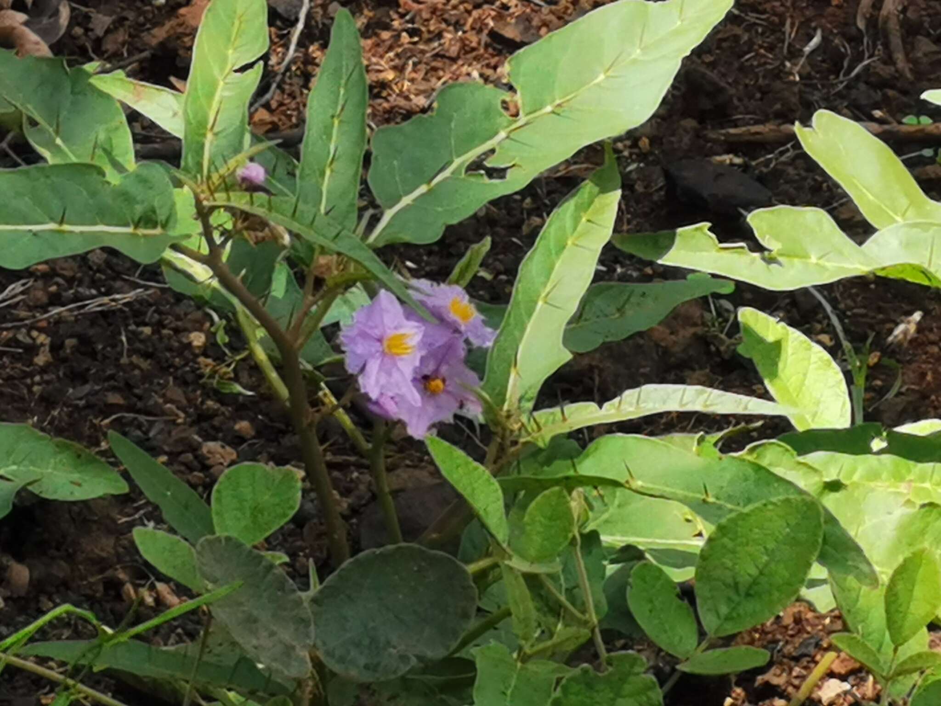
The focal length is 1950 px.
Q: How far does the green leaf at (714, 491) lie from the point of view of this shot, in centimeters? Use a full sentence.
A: In this image, the depth of the green leaf at (714, 491) is roughly 50.7 cm.
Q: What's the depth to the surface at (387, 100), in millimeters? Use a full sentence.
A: The distance from the camera to the surface at (387, 100) is 817 mm.
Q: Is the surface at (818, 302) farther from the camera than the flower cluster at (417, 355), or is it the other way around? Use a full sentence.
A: As for the surface at (818, 302) and the flower cluster at (417, 355), the farther away is the surface at (818, 302).
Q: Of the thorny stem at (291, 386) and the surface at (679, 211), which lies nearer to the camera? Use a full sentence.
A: Weighing the thorny stem at (291, 386) against the surface at (679, 211) for camera distance, the nearer is the thorny stem at (291, 386).
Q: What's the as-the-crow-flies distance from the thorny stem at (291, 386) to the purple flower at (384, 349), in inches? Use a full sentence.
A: distance from the thorny stem at (291, 386) to the purple flower at (384, 349) is roughly 1.1 in
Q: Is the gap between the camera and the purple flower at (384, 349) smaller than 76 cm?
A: Yes
